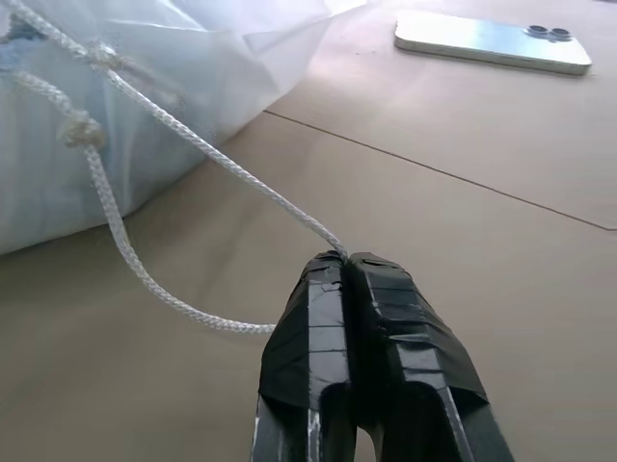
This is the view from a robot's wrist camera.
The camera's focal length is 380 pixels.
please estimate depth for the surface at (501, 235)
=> 180 mm
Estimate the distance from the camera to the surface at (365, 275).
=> 74 mm
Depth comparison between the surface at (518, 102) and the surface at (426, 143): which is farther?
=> the surface at (518, 102)
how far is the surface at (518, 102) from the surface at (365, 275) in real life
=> 273 mm
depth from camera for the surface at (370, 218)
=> 183 mm
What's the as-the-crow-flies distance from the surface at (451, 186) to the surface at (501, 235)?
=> 38 mm
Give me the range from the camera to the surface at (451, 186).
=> 204 mm
